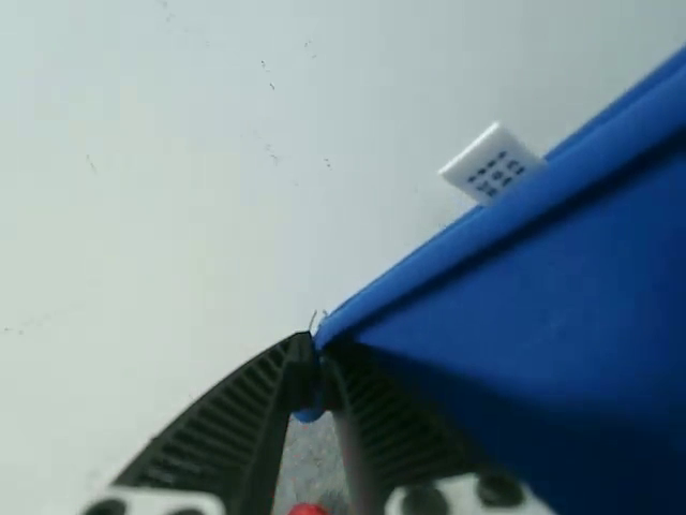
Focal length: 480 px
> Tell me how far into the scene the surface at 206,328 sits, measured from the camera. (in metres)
Depth: 0.342 metres.
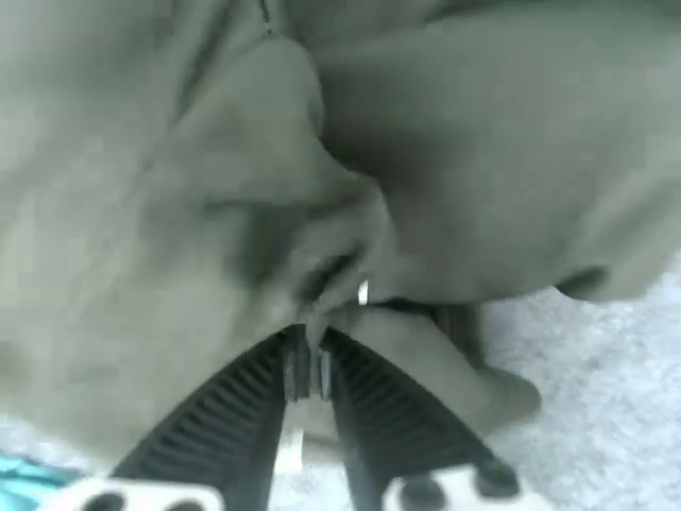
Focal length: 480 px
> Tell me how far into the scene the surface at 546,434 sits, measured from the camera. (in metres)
Depth: 0.202 metres.
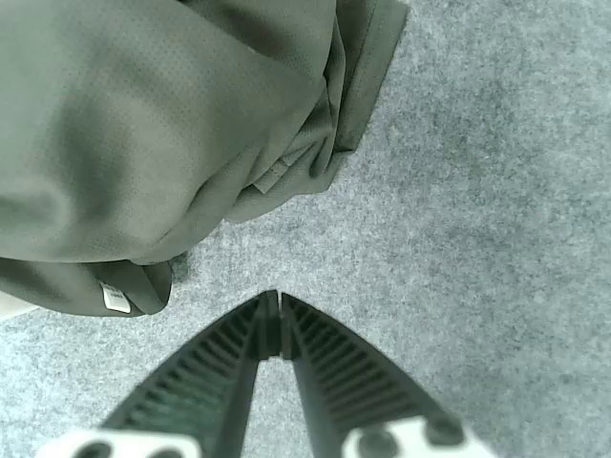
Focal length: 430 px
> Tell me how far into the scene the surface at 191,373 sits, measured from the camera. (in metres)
Depth: 0.093 metres.
